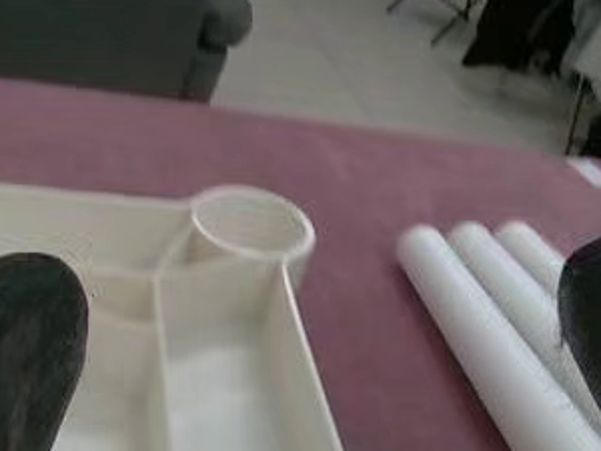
**Depth-wise, which is further back, point (x=517, y=279) or point (x=581, y=291)?
A: point (x=581, y=291)
B: point (x=517, y=279)**
B

**So how far away from us is point (x=453, y=359) in this picture?
A: 12 centimetres
B: 18 centimetres
C: 26 centimetres
D: 38 centimetres**
D

**dist point (x=181, y=291) to point (x=421, y=267)?
A: 24 centimetres
B: 15 centimetres**
B

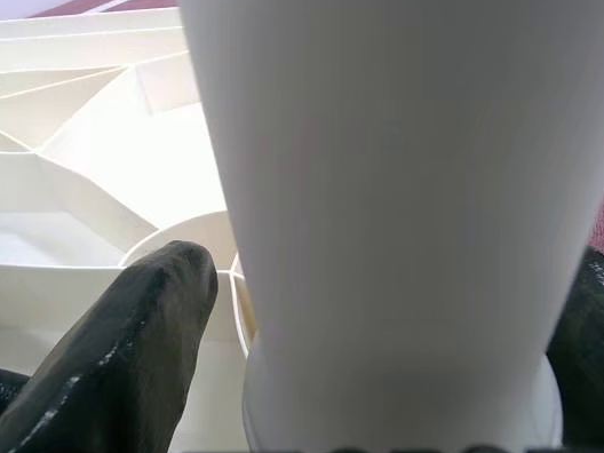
**So how far away from us is point (x=591, y=303) in this picture?
A: 13 centimetres
B: 9 centimetres
C: 7 centimetres**
C

**dist point (x=31, y=160) to point (x=270, y=407)?
A: 16 centimetres
B: 6 centimetres
C: 27 centimetres
D: 10 centimetres**
A

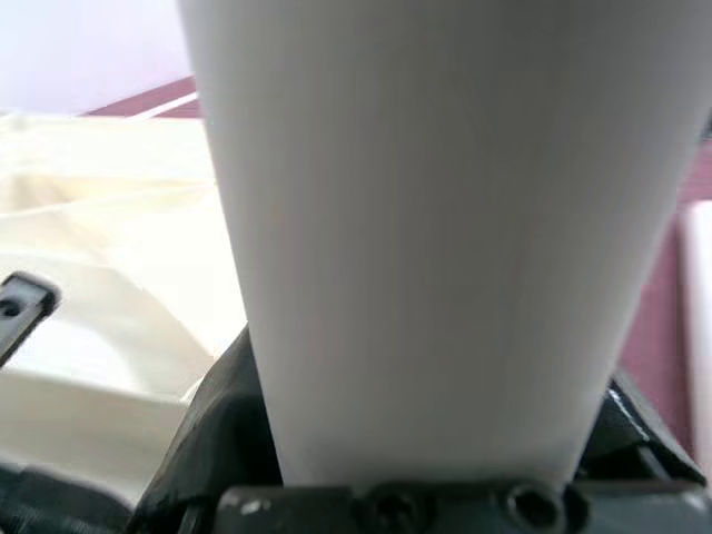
**So how far away from us is point (x=452, y=36) in this picture?
A: 2 centimetres
B: 4 centimetres**
B

**dist point (x=452, y=36) to point (x=221, y=368)?
A: 12 centimetres
B: 6 centimetres**
B

